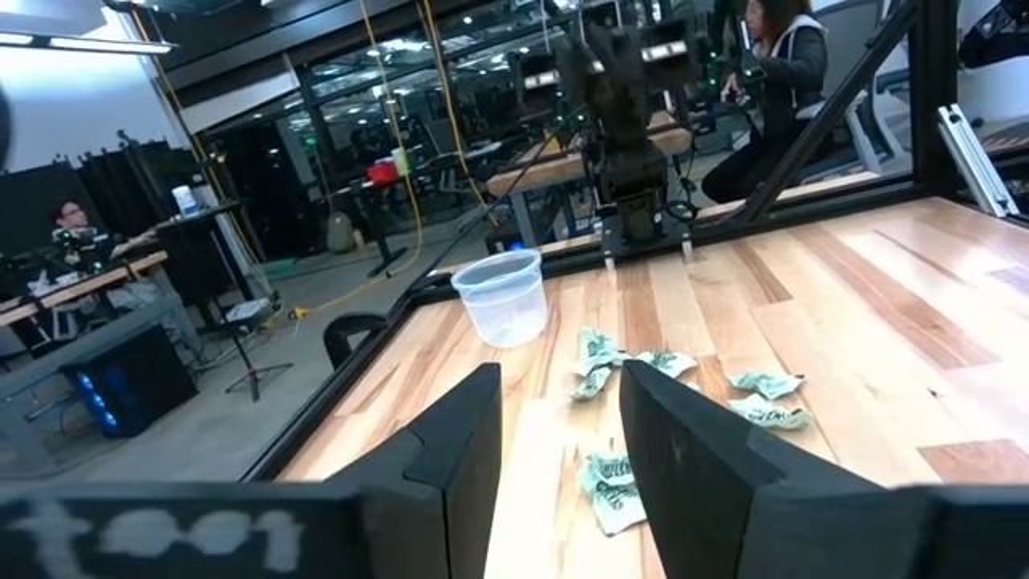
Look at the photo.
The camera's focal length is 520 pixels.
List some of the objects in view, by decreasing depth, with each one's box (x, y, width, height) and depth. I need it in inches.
1. black tripod: [225, 320, 69, 82]; 120.3 in
2. black computer tower: [63, 326, 135, 111]; 110.5 in
3. wooden desk: [0, 251, 169, 75]; 102.3 in
4. clear plastic cup: [452, 249, 96, 98]; 22.6 in
5. crumpled green paper: [571, 328, 58, 72]; 20.3 in
6. wooden desk: [281, 199, 748, 380]; 16.5 in
7. crumpled green paper: [728, 372, 76, 28]; 15.3 in
8. crumpled green paper: [579, 452, 67, 84]; 13.5 in

